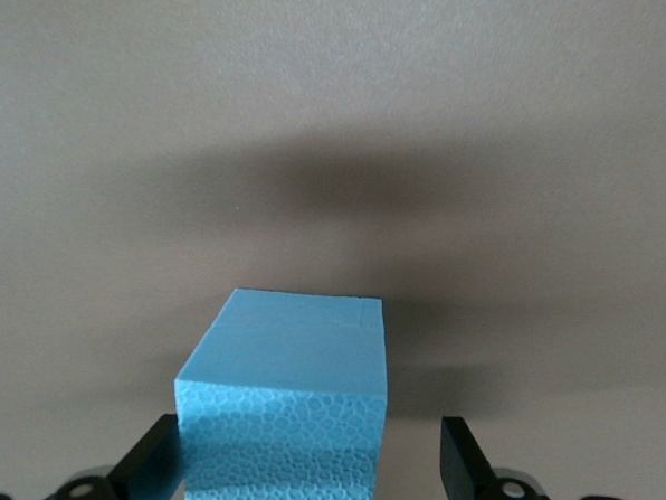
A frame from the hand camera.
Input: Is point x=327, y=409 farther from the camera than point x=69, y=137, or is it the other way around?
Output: Point x=69, y=137.
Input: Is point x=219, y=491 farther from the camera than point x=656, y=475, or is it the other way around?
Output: Point x=656, y=475.
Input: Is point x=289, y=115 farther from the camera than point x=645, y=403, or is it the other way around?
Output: Point x=645, y=403.
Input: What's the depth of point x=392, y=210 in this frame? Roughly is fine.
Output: Approximately 0.15 m.
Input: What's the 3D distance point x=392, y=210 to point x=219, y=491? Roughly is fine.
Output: Approximately 0.11 m.
